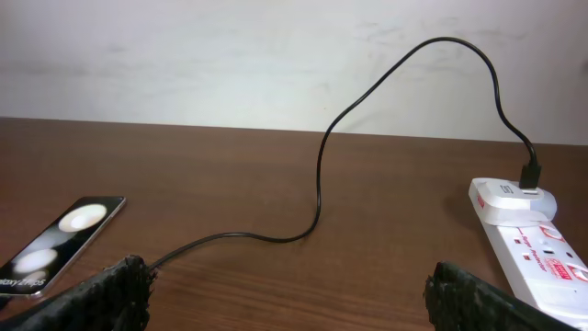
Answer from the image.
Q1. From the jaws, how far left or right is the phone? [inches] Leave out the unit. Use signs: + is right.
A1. -11.1

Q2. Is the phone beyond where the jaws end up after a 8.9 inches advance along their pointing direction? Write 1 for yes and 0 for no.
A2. 0

